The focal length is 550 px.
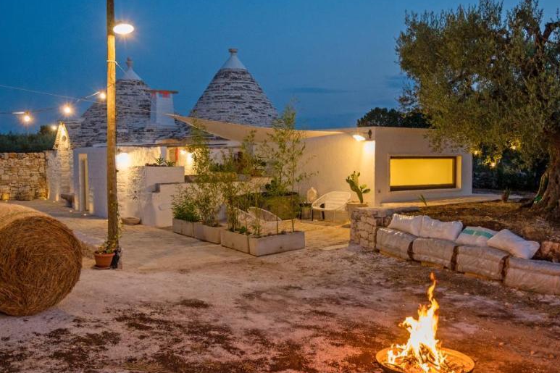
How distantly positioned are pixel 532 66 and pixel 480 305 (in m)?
6.63

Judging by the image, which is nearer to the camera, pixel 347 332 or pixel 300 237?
pixel 347 332

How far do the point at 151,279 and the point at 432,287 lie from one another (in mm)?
5205

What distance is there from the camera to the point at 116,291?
8147 millimetres

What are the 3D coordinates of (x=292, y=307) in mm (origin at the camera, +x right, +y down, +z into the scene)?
(182, 1675, 7631)

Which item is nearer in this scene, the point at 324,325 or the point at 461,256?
the point at 324,325

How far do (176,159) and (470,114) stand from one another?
1271 centimetres

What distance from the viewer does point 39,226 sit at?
681 cm

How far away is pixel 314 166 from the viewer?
18.6 meters

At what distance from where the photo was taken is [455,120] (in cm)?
1236

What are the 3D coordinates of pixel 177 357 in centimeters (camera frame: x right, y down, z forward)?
(-100, 170, 560)

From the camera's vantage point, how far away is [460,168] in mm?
18673

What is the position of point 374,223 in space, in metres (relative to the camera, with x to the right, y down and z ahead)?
(2.06, 0.80, 11.76)

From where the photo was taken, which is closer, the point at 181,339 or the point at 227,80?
the point at 181,339

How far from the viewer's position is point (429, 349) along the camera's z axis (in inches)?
190

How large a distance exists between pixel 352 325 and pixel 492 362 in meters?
1.84

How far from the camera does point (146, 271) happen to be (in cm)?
1007

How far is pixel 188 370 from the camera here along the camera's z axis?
5.25 metres

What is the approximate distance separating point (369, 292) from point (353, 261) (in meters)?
2.35

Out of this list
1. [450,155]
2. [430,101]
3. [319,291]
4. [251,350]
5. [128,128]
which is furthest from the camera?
[128,128]

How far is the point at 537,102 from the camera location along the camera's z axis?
10.9 metres

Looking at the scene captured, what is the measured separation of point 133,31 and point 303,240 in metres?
5.45

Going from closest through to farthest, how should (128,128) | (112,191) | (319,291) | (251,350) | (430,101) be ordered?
(251,350), (319,291), (112,191), (430,101), (128,128)
